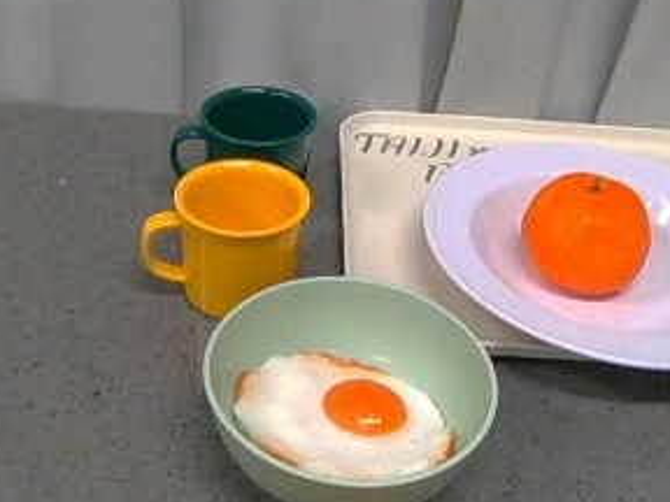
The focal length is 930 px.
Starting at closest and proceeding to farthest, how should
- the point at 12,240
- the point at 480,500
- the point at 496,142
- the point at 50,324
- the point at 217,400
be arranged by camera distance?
the point at 217,400, the point at 480,500, the point at 50,324, the point at 12,240, the point at 496,142

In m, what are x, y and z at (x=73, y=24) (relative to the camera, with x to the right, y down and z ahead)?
(-0.200, -0.173, 0.692)

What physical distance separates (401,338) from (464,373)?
4.1cm

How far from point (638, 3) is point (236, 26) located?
29.3 centimetres

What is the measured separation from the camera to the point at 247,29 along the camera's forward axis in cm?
69.6

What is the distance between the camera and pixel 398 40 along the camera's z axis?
0.69m

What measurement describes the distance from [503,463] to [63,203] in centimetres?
33.8

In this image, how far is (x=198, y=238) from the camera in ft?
1.65

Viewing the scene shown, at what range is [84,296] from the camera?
21.32 inches

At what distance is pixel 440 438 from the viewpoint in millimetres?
441

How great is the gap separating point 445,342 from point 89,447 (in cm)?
18.1

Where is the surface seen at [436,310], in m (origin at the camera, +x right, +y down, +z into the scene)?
(0.050, 0.029, 0.468)

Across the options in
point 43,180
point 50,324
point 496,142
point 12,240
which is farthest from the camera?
point 496,142

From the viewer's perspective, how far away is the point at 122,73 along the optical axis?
715 millimetres

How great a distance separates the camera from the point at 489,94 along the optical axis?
724mm

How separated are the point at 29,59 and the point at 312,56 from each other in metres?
0.22

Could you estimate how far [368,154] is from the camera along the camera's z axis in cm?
69.9

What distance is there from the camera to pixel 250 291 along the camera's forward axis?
51.9 centimetres

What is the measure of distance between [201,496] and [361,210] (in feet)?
0.86

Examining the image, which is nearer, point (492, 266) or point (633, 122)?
point (492, 266)

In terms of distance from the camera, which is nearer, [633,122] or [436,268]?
[436,268]

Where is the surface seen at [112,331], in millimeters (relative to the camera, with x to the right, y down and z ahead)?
(-125, 45, 518)

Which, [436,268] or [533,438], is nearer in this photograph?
[533,438]
